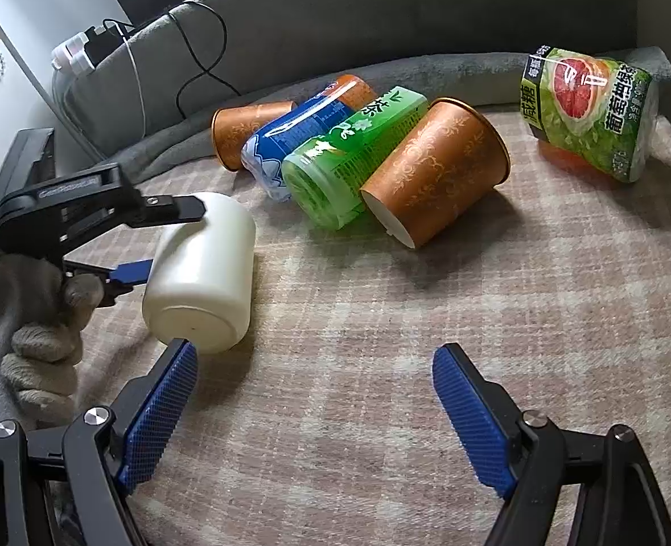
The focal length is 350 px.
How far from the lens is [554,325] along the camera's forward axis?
0.533 ft

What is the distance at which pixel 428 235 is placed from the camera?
203 millimetres

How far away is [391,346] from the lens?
193mm

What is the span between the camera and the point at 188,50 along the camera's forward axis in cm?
33.3

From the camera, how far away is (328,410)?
0.18 metres

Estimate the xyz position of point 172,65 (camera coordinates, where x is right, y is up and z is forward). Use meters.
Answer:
(-0.206, 0.264, 0.354)

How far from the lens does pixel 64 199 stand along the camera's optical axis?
13.4 centimetres

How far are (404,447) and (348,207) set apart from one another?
0.15 meters

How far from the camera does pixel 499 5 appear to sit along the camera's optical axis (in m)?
0.23

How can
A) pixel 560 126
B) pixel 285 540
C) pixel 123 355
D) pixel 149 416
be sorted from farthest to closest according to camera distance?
pixel 123 355
pixel 560 126
pixel 285 540
pixel 149 416

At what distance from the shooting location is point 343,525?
0.14m

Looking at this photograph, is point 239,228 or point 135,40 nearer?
point 239,228

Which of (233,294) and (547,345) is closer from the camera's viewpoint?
(547,345)

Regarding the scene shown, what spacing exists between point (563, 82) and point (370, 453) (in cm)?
25.3

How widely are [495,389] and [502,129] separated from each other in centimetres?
25.6

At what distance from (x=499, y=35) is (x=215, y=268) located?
1.102 feet

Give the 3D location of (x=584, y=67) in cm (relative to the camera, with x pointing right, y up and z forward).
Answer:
(17.0, 13.1, 15.8)
